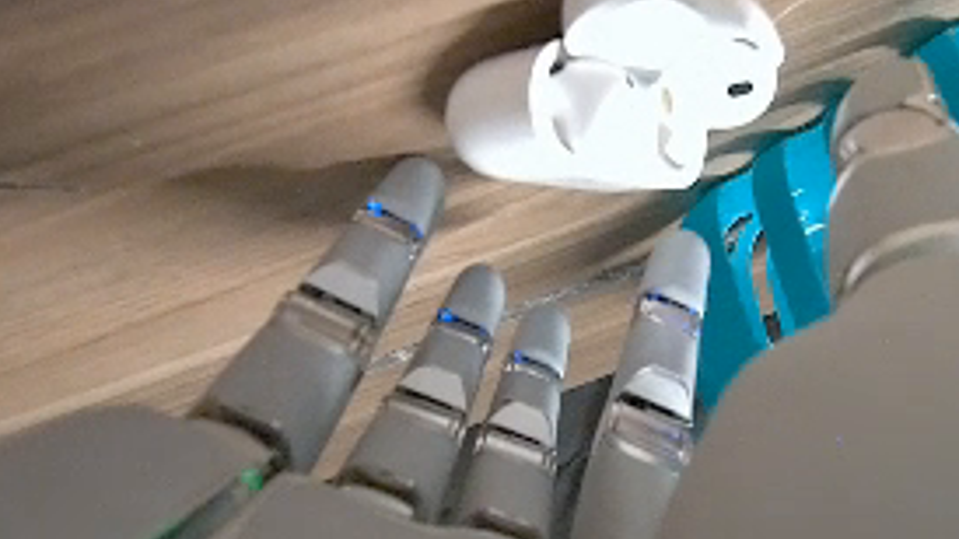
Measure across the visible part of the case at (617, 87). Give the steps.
Real span ≈ 3.5 cm
Endpoints: (561, 31), (702, 172)
Span in pixels = sqrt((702 - 561)^2 + (172 - 31)^2) = 199 px
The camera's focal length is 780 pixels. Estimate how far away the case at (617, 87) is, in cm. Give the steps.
Depth = focal length * real span / span in pixels = 780 * 3.5 / 199 = 13.7 cm
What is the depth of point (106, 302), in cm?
18.9
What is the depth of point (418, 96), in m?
0.156
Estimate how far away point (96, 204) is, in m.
0.151
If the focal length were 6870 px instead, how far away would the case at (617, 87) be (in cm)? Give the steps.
Depth = focal length * real span / span in pixels = 6870 * 3.5 / 199 = 120.8 cm
